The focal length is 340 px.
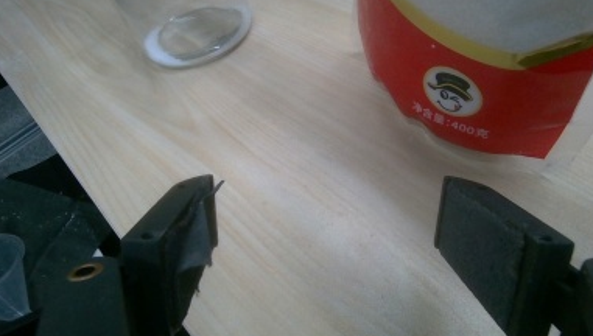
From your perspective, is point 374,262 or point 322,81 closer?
point 374,262

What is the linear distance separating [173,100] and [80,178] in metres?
0.069

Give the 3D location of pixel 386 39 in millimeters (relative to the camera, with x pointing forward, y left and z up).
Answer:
(132, -35, 50)

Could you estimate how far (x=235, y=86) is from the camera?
20.5cm

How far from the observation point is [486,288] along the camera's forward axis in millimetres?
75

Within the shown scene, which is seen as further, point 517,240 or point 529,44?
point 529,44

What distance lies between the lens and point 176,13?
0.218 meters

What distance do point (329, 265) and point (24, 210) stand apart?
296mm

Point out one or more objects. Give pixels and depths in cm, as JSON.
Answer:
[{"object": "pouch", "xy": [497, 87], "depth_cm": 10.7}]

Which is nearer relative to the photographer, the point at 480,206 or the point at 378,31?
the point at 480,206

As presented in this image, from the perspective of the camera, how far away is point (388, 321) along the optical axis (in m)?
0.121

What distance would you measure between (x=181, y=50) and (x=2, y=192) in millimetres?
238

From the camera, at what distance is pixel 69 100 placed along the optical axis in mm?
229

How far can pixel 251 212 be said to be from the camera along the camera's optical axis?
0.155 meters

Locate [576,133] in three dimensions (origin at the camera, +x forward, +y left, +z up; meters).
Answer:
(0.149, -0.124, 0.015)

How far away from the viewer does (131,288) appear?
6.3 cm

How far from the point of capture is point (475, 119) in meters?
0.124

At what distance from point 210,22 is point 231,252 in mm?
148
